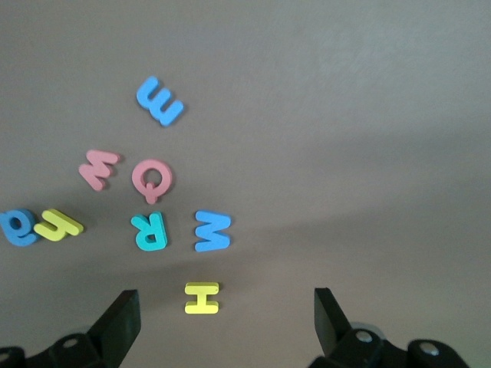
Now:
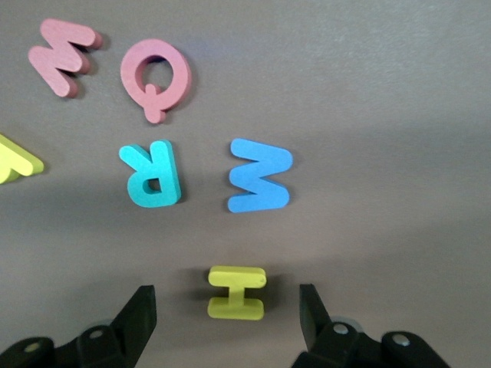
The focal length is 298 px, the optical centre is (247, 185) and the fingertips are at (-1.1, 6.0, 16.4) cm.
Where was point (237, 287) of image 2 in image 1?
[202, 294]
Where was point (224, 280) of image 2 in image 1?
[194, 291]
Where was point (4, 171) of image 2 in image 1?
[61, 233]
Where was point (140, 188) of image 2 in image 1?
[143, 240]
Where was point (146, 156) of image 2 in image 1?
[146, 222]
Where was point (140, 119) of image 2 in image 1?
[143, 200]
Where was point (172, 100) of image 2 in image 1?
[161, 192]
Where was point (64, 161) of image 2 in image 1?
[96, 225]
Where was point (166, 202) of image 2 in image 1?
[159, 247]
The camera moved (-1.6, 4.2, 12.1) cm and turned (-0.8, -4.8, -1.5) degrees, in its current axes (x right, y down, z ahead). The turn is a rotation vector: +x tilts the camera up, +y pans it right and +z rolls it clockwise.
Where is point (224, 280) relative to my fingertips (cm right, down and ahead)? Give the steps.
In image 1: (194, 291)
Lens distortion: small
Corrected for the turn = (194, 291) rotated by (0.8, 4.8, 1.5) degrees = (217, 284)
Disparity in x = 217 - 224 = -7 px, too small to triangulate
Depth ≈ 16.3 cm
Right of the camera = (x - centre x) × depth / focal length = (224 - 247) × 16.3 / 298 = -1.3 cm
Down from the camera = (y - centre y) × depth / focal length = (280 - 185) × 16.3 / 298 = 5.2 cm
From the fingertips = (right, down, depth) - fingertips = (-1.3, 5.2, 16.3) - (-1.1, 6.0, 16.4) = (-0.2, -0.8, -0.1) cm
Would the fingertips close on that exact spot? yes
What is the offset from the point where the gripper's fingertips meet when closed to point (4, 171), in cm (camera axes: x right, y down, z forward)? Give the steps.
In image 1: (61, 233)
Lens distortion: small
Corrected for the turn = (61, 233) rotated by (0.8, 4.8, 1.5) degrees = (93, 222)
Disparity in x = 93 - 4 = 89 px
Pixels from centre = 93 - 247 = -154 px
Depth = (focal length × move right - pixels from centre × move ahead) / disparity = (298 × (-1.6) - (-154) × 12.1) / 89 = (-476.8 - (-1863.4)) / 89 = 1386.6 / 89 = 15.6 cm
Right of the camera ≈ -12.9 cm
Down from the camera ≈ -0.7 cm
From the fingertips = (right, down, depth) - fingertips = (-12.9, -0.7, 15.6) - (-1.1, 6.0, 16.4) = (-11.8, -6.7, -0.8) cm
Would the fingertips close on that exact spot? no
